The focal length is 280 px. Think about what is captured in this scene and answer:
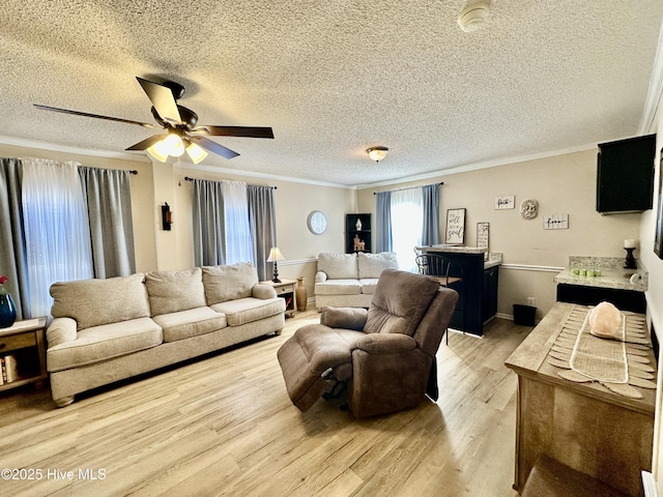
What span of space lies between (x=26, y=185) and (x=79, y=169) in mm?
495

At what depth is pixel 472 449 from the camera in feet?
5.66

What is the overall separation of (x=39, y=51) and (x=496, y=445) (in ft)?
11.4

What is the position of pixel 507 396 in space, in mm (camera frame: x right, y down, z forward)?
(1428, 1200, 2256)

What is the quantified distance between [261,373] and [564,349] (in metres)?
2.40

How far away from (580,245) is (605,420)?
3.19 m

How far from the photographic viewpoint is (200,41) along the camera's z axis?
56.2 inches

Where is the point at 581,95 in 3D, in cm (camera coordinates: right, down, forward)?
(188, -115, 208)

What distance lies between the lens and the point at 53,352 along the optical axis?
2215mm

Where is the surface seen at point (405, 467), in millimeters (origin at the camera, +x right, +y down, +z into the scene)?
(429, 1270, 1608)

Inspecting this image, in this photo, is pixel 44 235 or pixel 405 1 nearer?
pixel 405 1

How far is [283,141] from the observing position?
3.05m

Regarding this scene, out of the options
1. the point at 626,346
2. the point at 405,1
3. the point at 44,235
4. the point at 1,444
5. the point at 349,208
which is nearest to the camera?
the point at 405,1

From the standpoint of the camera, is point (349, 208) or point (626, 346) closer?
point (626, 346)

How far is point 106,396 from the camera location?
2.41 m

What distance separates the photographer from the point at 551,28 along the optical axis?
1363 mm

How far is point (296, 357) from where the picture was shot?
2188 mm

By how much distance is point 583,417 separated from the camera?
115 cm

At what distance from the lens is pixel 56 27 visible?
1.31 metres

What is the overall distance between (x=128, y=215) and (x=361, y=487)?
150 inches

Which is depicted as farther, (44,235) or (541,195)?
(541,195)

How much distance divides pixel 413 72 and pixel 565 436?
2.05 m

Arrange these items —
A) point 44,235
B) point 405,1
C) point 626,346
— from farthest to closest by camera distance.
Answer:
1. point 44,235
2. point 626,346
3. point 405,1
